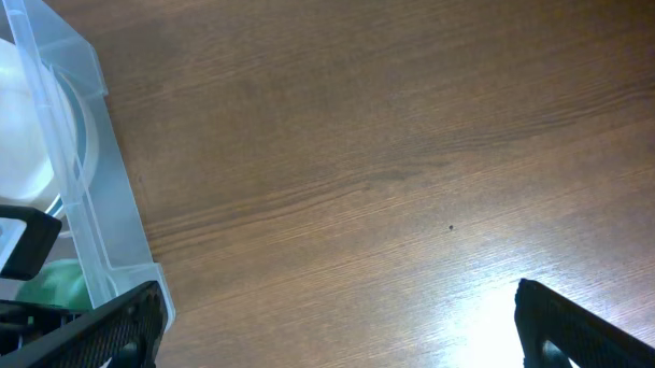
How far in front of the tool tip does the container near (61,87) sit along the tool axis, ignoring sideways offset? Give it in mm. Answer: The approach depth from the fingertips to the container near (61,87) is about 251 mm.
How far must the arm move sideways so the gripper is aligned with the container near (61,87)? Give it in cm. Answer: The arm's lateral step to align the jaws with the container near (61,87) is 25.3 cm to the left.
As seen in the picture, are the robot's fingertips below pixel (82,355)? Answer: No.
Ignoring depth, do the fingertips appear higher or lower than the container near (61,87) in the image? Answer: In the image, the fingertips appear lower than the container near (61,87).
